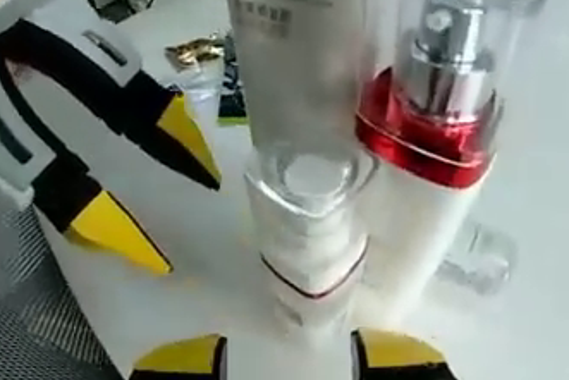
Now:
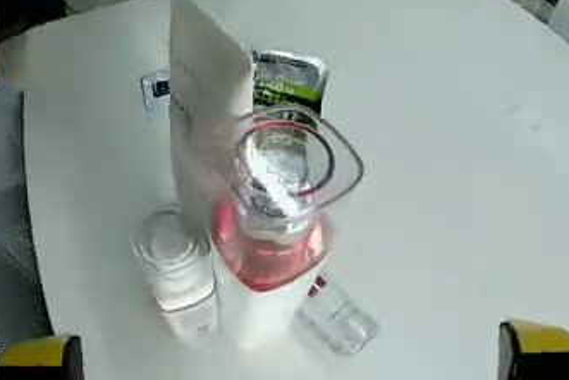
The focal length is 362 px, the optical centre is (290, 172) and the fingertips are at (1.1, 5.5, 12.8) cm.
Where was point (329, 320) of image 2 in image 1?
[468, 257]
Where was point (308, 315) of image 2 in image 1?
[449, 258]
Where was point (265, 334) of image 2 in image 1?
[417, 294]
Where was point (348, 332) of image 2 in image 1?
[490, 264]
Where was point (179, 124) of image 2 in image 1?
[264, 35]
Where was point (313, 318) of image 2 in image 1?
[454, 261]
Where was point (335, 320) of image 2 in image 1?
[473, 255]
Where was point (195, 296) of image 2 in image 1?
[350, 258]
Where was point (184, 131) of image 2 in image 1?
[275, 34]
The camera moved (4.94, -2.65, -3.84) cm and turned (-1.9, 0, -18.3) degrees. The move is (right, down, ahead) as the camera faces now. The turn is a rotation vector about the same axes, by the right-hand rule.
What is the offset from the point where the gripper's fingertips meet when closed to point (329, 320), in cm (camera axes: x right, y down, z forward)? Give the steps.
In image 1: (468, 257)
Lens distortion: too large to triangulate
Depth by eye ≈ 20.8 cm
Right of the camera ≈ 2.3 cm
Down from the camera ≈ 9.1 cm
Offset = (right, down, depth) − fingertips = (2.3, 9.1, 20.8) − (1.1, 5.5, 12.8) = (1.2, 3.6, 8.0) cm
Between the fingers? no
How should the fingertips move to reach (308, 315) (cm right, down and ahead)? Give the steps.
In image 1: (449, 258)
Lens distortion: noticeable, but triangulation still works here
Without the rotation = (449, 258) rotated by (1.9, 0, 18.3) degrees = (415, 291)
Parallax in x = 415 − 308 = 107 px
Pixels from centre = 415 − 290 = 125 px
Depth = (focal length × move right − pixels from centre × move ahead) / parallax = (362 × 4.94 − 125 × (-3.84)) / 107 = (1788.28 − (-480)) / 107 = 2268.28 / 107 = 21.2 cm
Right of the camera ≈ 1.1 cm
Down from the camera ≈ 8.9 cm
Offset = (right, down, depth) − fingertips = (1.1, 8.9, 21.2) − (1.1, 5.5, 12.8) = (0.0, 3.4, 8.4) cm
Between the fingers? no
